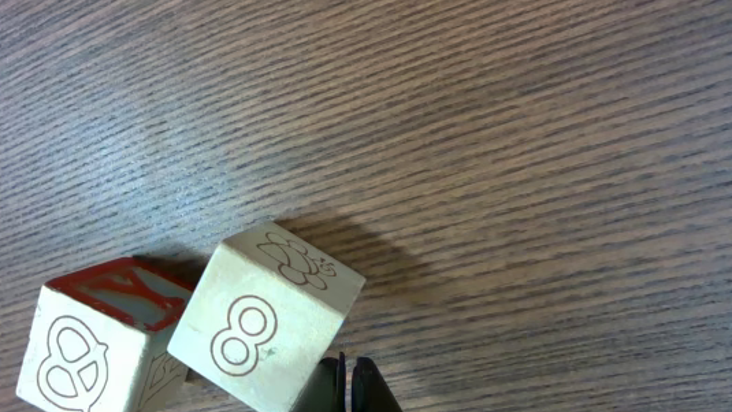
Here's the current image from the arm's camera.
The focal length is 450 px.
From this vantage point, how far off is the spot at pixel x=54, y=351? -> ~9.8 cm
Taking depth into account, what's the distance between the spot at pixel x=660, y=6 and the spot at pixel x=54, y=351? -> ~15.7 cm
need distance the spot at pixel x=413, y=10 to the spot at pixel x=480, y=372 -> ~9.2 cm
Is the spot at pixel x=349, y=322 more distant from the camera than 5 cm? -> yes
